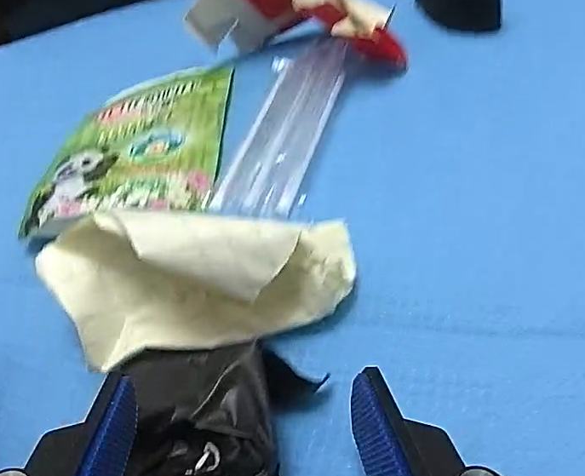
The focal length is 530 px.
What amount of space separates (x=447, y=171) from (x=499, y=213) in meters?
0.028

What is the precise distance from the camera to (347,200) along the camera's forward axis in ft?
0.635

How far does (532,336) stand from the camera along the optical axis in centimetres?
13.9

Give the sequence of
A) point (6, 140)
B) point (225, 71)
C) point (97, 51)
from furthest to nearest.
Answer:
point (97, 51)
point (6, 140)
point (225, 71)

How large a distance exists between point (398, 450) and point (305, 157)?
0.464ft

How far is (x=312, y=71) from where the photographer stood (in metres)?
0.245

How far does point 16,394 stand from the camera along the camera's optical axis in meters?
0.169

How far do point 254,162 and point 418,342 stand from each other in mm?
106

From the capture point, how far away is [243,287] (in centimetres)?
14.4

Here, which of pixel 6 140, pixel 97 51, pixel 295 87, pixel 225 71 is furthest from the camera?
pixel 97 51

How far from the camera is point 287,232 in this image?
146 millimetres

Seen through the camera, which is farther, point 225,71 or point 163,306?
point 225,71

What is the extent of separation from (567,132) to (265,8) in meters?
0.172

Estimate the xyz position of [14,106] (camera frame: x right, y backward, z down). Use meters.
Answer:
(-0.204, -0.342, -0.100)

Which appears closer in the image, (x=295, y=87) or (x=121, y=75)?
(x=295, y=87)

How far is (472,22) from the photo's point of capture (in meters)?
0.249

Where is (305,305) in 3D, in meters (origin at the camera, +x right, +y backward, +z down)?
(0.004, -0.156, 0.020)

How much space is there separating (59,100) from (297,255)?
0.833 feet

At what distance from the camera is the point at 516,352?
0.138 meters

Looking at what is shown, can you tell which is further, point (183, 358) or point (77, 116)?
point (77, 116)

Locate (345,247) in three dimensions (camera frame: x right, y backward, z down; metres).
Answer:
(0.016, -0.161, 0.003)

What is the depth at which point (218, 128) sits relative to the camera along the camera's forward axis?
23.7cm

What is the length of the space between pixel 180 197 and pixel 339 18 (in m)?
0.109
